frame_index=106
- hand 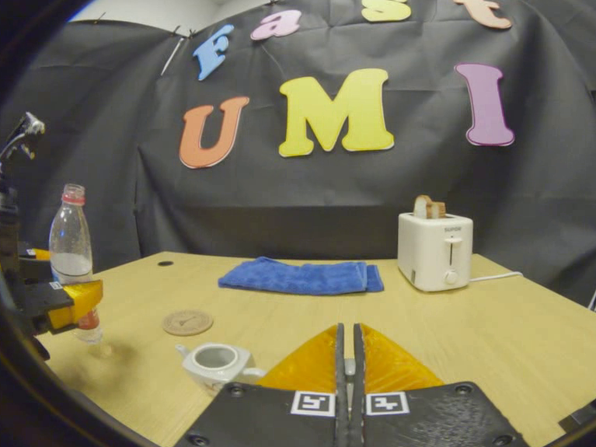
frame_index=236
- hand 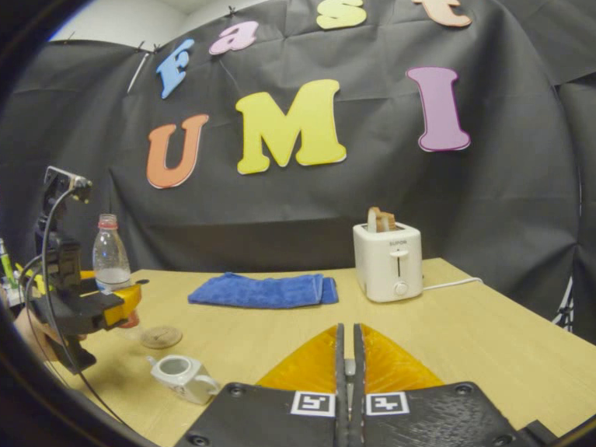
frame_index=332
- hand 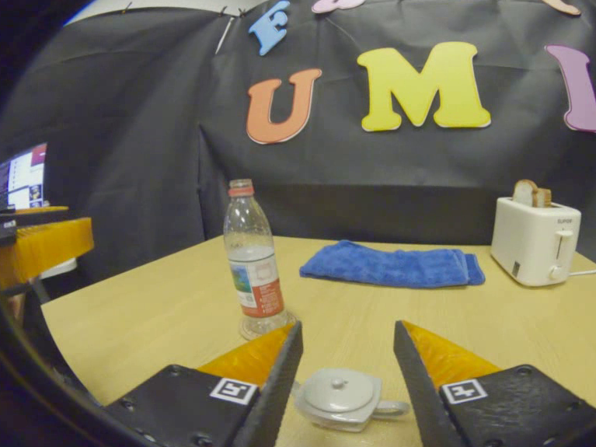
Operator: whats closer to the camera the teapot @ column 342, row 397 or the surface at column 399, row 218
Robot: the teapot @ column 342, row 397
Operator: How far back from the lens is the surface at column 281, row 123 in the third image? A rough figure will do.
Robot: 89 centimetres
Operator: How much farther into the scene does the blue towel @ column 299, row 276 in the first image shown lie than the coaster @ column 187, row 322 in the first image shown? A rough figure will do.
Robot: 21 centimetres
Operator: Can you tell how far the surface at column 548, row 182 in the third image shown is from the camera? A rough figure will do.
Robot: 42 centimetres
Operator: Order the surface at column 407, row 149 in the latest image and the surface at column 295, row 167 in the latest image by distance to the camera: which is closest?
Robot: the surface at column 407, row 149 in the latest image
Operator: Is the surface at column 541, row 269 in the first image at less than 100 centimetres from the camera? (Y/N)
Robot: Y
